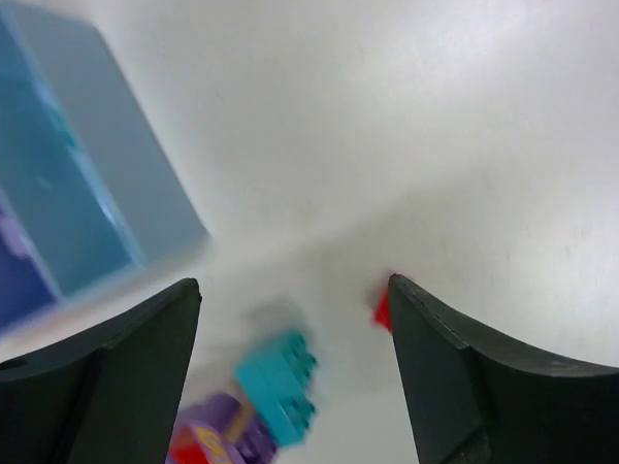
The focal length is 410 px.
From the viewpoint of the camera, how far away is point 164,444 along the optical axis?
112 mm

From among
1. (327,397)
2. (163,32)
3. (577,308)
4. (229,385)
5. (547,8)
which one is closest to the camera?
(547,8)

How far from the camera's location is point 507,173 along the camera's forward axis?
22.7 centimetres

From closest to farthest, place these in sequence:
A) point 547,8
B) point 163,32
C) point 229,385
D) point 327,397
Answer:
1. point 547,8
2. point 163,32
3. point 327,397
4. point 229,385

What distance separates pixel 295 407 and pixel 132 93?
23.4 cm

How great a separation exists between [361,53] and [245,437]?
0.769ft

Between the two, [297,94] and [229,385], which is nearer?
[297,94]

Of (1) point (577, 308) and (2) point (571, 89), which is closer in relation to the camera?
(2) point (571, 89)

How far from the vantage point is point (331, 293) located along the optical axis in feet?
0.899

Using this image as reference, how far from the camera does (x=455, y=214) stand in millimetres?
240

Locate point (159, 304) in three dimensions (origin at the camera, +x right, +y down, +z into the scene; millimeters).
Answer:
(-42, 20, 114)

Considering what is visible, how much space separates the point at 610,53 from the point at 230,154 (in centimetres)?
21.5

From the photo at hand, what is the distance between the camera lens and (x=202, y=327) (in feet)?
1.014

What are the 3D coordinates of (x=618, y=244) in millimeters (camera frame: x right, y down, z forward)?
(170, 7, 222)

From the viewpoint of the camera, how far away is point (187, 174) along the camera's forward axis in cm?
27.9

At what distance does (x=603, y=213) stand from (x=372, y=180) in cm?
12.6

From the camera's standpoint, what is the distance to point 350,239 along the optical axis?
26.1 centimetres

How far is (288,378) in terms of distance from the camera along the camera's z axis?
9.68 inches

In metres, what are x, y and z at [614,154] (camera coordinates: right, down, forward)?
(0.159, -0.041, 0.211)

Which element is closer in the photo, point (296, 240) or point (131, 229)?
point (131, 229)

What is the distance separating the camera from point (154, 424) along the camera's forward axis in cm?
10.6

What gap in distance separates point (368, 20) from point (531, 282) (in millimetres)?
177

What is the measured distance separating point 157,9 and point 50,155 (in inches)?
4.99
